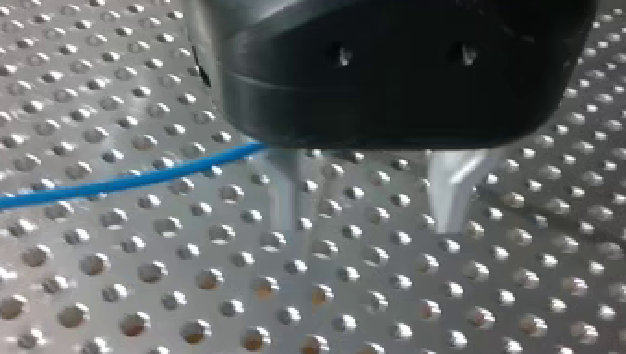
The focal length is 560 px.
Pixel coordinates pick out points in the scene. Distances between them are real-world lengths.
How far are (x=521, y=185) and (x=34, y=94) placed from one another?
0.711 ft

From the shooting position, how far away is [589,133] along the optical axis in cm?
27.7

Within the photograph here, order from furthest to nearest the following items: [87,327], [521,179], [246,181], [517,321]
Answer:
[521,179] > [246,181] > [517,321] > [87,327]

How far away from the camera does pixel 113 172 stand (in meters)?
0.23

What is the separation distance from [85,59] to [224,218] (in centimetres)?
11.0

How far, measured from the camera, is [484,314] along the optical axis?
0.21 metres

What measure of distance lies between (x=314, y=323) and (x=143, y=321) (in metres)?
0.06

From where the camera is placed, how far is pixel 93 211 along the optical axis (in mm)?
213

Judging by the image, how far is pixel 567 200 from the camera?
0.811 feet

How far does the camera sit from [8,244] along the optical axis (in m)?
0.20

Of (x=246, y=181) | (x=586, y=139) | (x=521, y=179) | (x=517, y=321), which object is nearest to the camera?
(x=517, y=321)

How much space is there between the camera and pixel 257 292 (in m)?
0.20

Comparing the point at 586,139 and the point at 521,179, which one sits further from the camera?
the point at 586,139

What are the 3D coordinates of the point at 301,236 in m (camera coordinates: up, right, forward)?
(-0.023, -0.004, 0.218)

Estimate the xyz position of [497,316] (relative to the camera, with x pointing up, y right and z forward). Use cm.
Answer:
(-5.2, 6.8, 20.6)

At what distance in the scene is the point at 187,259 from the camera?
0.673ft

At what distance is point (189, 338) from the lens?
0.612ft

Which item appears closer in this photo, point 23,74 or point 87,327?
point 87,327

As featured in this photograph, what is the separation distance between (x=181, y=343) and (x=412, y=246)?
0.309 feet

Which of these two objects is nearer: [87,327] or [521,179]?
[87,327]

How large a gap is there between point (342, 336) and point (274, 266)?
0.04 m

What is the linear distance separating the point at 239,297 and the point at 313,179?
6.2 cm

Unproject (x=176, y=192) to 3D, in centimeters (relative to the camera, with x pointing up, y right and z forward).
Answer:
(-0.6, -5.5, 22.7)
